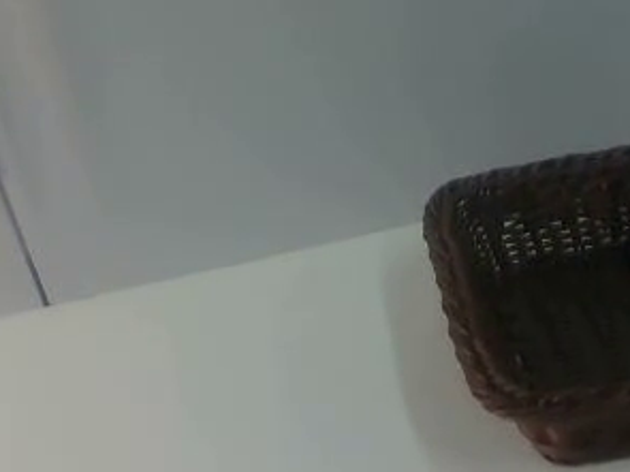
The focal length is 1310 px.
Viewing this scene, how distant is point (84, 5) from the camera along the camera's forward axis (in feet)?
2.271

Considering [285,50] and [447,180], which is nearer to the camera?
[285,50]

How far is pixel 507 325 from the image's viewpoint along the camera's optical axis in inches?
27.85

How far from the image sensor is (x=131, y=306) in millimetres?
794

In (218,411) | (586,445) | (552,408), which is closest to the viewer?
(552,408)

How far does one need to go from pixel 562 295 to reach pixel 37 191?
0.987 ft

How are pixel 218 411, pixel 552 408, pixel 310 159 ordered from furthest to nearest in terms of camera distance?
pixel 310 159, pixel 218 411, pixel 552 408

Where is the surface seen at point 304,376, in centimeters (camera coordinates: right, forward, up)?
(-0.6, 72.6, -7.8)

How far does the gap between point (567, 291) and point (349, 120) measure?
16.1 cm

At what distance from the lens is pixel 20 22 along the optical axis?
2.269 ft

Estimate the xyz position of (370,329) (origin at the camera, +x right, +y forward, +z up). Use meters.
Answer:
(0.032, 0.749, -0.054)

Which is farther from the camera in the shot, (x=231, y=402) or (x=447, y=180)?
(x=447, y=180)

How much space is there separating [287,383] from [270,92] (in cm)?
16.3

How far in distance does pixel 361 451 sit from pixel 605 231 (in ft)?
0.629

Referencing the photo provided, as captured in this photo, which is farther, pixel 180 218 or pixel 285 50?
pixel 180 218

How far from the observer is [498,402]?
1.949ft

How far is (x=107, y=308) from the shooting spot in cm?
79.5

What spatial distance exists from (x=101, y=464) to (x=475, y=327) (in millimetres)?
214

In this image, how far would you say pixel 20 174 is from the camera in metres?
0.745

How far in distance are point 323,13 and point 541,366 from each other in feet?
0.736

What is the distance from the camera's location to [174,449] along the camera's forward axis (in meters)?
0.697

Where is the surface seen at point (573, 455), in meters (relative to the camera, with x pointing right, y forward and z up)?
(0.127, 0.635, -0.109)

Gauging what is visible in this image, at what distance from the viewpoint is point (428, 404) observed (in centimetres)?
69.6
